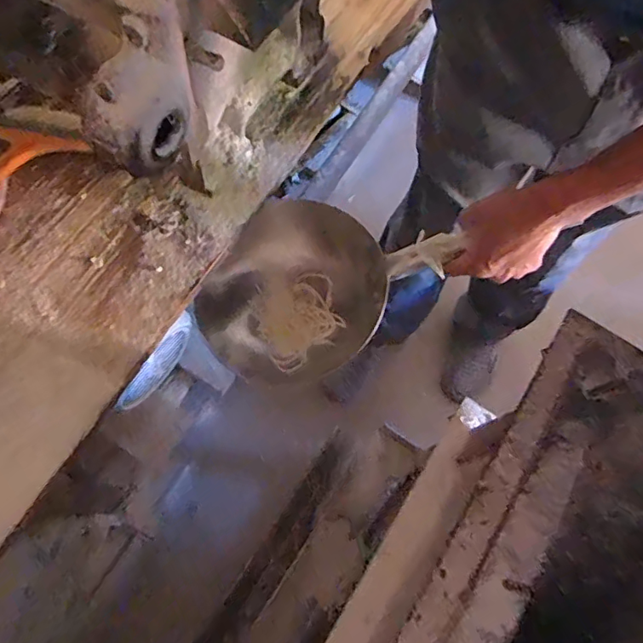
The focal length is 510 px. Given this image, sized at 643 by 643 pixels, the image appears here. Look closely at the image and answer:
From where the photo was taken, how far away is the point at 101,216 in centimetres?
54.9

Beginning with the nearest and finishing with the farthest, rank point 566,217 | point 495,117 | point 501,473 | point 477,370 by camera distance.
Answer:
point 501,473 < point 566,217 < point 495,117 < point 477,370

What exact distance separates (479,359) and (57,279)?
0.887 meters

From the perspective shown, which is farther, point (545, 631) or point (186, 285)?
point (186, 285)

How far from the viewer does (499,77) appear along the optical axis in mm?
559

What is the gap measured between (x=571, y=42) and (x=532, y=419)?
14.89 inches

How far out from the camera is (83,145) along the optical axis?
1.767ft

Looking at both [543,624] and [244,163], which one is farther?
[244,163]

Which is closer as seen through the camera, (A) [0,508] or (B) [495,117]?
(A) [0,508]

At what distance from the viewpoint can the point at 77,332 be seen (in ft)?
1.635

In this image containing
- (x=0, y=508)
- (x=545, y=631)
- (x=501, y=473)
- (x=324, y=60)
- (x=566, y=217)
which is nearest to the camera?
(x=545, y=631)

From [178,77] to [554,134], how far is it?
0.410 m

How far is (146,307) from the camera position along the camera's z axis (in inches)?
20.37

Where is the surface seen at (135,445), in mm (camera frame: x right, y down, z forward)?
(-341, 224, 944)

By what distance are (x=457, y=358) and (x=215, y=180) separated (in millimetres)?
768

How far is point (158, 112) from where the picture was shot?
1.263ft

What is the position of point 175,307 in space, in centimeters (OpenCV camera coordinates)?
(-15.2, -1.6, 52.4)

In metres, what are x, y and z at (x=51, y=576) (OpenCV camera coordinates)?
(-0.431, 0.404, 0.834)

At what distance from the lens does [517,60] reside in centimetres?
53.4

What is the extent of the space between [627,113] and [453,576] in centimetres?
45.3

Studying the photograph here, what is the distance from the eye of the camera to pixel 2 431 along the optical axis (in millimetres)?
461

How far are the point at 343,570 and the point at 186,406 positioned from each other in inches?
18.22

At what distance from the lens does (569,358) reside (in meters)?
0.377
